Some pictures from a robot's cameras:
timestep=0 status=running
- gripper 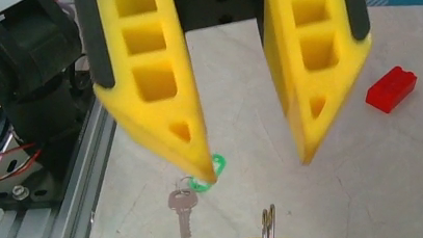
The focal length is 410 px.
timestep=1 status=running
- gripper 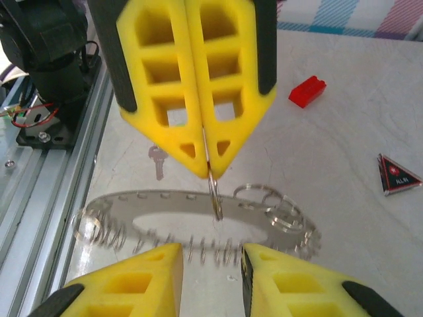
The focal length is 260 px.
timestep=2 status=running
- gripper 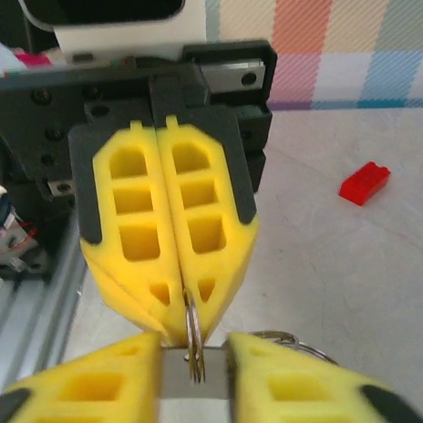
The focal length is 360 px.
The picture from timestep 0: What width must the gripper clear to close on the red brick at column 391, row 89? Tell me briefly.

Roughly 3.6 centimetres.

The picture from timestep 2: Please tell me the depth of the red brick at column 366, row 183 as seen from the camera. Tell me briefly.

42.3 centimetres from the camera.

